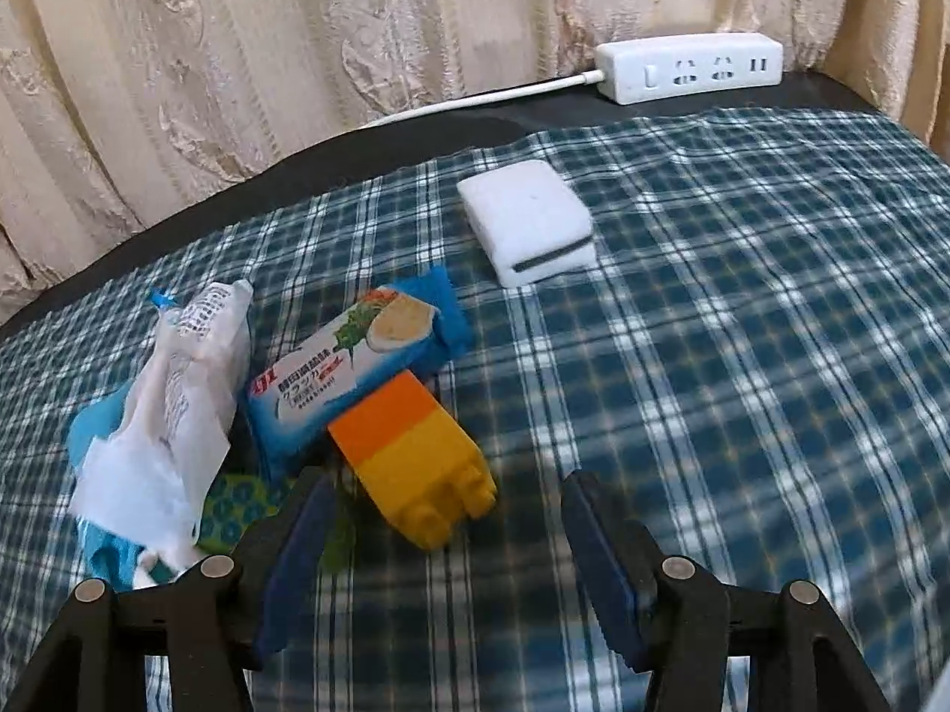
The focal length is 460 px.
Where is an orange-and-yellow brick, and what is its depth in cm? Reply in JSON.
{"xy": [415, 454], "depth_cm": 12.6}
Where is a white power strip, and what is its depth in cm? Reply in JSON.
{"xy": [692, 64], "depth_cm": 27.2}
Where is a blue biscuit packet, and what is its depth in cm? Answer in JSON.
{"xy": [355, 364], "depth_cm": 16.6}
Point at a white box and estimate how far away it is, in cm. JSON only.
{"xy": [531, 222], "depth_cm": 18.3}
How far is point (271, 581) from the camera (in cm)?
7.3
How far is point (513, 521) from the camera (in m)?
0.137
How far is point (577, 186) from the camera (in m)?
0.238
